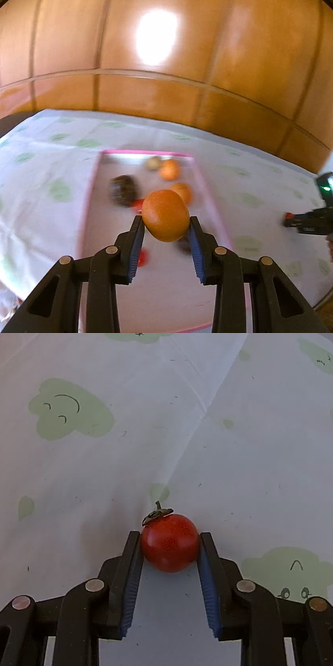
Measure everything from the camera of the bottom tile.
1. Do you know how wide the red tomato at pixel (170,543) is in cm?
2.9 cm
